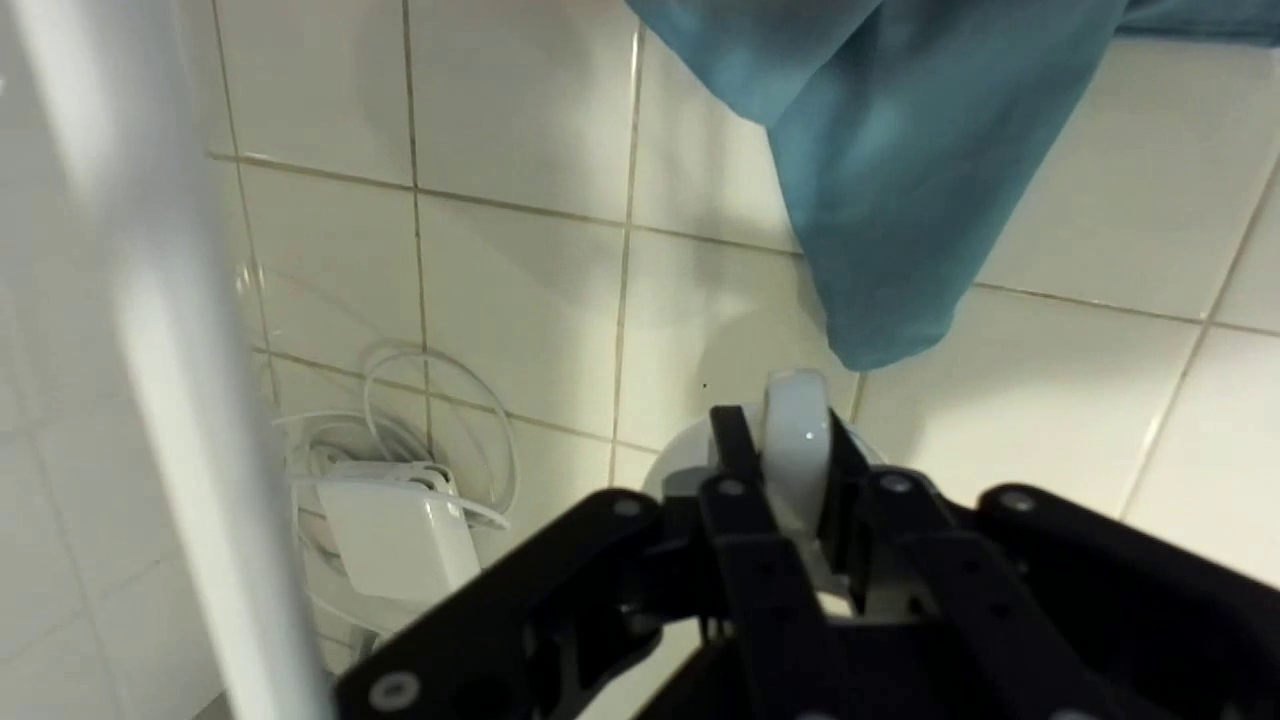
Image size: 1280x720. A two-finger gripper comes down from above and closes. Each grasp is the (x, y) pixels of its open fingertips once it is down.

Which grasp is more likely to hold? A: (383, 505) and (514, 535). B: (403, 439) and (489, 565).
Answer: B

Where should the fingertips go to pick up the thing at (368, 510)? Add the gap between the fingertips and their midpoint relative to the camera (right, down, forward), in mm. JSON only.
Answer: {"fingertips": [[434, 451], [458, 584]], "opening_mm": 90, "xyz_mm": [-114, 89, 423]}

